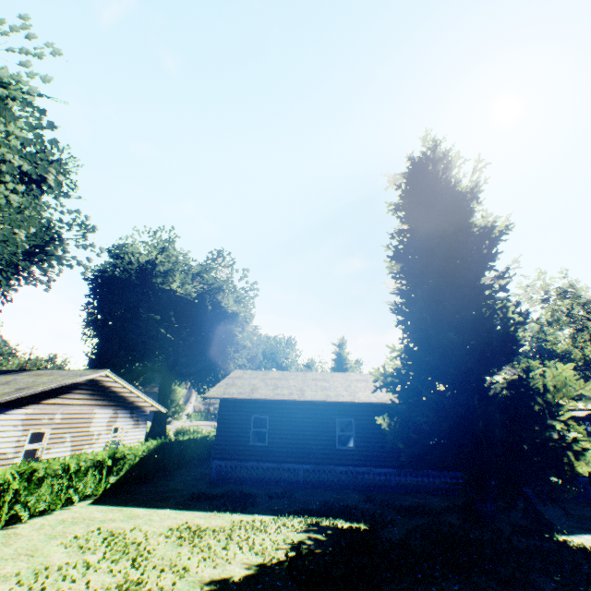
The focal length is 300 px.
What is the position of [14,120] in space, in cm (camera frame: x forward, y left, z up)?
(1006, 958, 596)

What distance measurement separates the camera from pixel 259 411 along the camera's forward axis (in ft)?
58.3

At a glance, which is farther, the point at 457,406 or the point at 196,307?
the point at 196,307

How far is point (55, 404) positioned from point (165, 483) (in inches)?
281

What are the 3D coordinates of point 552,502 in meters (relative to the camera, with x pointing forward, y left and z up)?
(9.80, -8.53, -6.87)

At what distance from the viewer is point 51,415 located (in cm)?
1515

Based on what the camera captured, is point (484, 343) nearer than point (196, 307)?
Yes

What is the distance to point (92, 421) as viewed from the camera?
17.4m

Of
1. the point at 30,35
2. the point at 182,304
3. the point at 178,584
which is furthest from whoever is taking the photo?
the point at 182,304

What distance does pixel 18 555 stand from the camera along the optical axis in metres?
8.13

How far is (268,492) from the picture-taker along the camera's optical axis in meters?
14.8

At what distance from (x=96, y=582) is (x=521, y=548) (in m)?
12.5

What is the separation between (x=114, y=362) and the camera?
3466 cm

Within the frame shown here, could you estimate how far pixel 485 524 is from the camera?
11.5 m

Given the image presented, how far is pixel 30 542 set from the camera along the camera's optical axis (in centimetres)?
889

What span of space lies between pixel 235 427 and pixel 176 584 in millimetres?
10576

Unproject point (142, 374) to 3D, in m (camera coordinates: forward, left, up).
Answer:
(36.88, 19.07, -9.85)

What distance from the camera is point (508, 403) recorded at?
39.3ft

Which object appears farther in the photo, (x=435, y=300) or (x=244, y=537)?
(x=435, y=300)

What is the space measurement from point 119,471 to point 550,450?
19198mm

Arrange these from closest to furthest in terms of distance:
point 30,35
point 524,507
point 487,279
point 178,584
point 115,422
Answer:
point 178,584, point 30,35, point 524,507, point 487,279, point 115,422

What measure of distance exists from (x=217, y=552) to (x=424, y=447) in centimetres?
872

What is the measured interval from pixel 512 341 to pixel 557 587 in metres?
7.85
